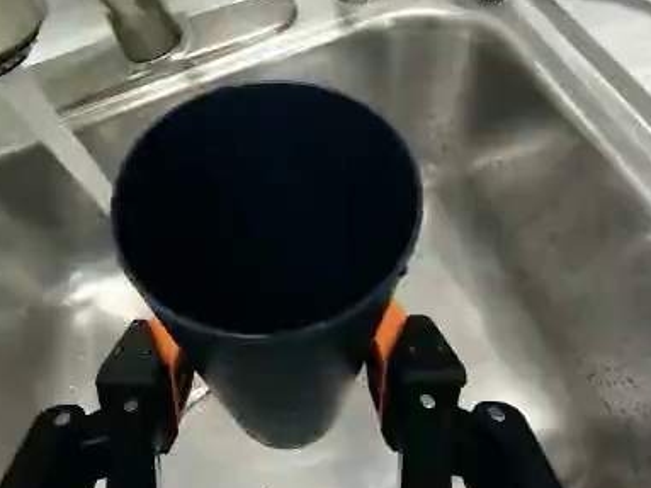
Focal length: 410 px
Question: Compare the depth of the spot at pixel (429, 232) and the spot at pixel (45, 179). Which is farther?
1) the spot at pixel (45, 179)
2) the spot at pixel (429, 232)
Answer: 2) the spot at pixel (429, 232)

Question: what is distance of the spot at pixel (497, 164) to the camera
1) 62.0 cm
2) 37.4 cm
Answer: 2) 37.4 cm

Question: How far apart are the spot at pixel (145, 48) and the spot at pixel (126, 424) in real space, point to point?
1) 10.9 cm
2) 30.7 cm
3) 18.3 cm
Answer: 2) 30.7 cm

Question: Which of the two, the spot at pixel (145, 48) or the spot at pixel (90, 255), is further from the camera?
1) the spot at pixel (90, 255)
2) the spot at pixel (145, 48)
Answer: 1) the spot at pixel (90, 255)

Question: Which would the camera see as farther away: the spot at pixel (55, 58) or the spot at pixel (126, 424)?
1) the spot at pixel (126, 424)
2) the spot at pixel (55, 58)
Answer: 2) the spot at pixel (55, 58)

